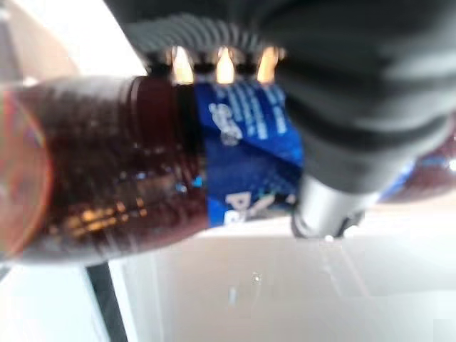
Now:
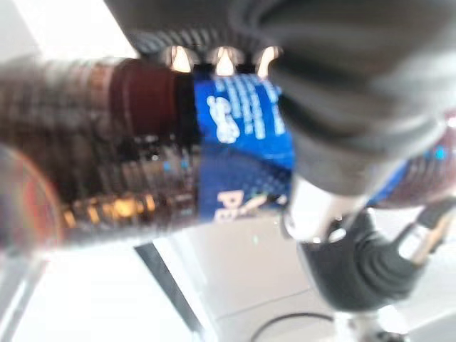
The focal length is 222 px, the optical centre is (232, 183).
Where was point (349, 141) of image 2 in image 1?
on the gripper
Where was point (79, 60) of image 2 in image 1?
moved
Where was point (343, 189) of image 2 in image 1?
on the gripper
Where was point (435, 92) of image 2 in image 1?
on the gripper
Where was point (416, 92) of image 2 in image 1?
on the gripper
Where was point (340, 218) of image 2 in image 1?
on the gripper
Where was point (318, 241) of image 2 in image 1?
on the gripper
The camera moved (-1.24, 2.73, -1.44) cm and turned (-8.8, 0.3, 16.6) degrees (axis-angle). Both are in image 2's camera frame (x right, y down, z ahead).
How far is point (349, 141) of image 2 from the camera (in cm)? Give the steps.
In image 1: it moves with the camera, so can't triangulate
Depth ≈ 5.6 cm
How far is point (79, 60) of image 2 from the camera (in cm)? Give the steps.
In image 1: it moved, so can't triangulate
Depth ≈ 7.4 cm
